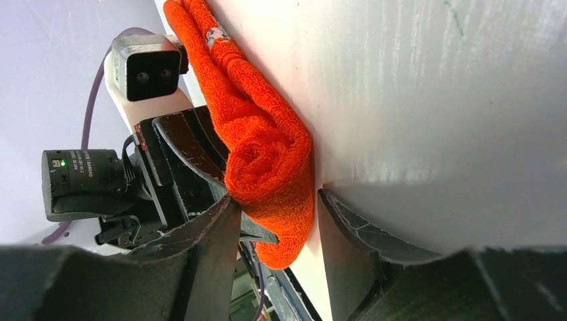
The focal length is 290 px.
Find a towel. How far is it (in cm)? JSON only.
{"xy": [261, 130], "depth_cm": 14.5}
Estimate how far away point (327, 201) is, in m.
0.12
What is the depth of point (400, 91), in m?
0.07
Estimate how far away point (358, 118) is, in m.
0.10
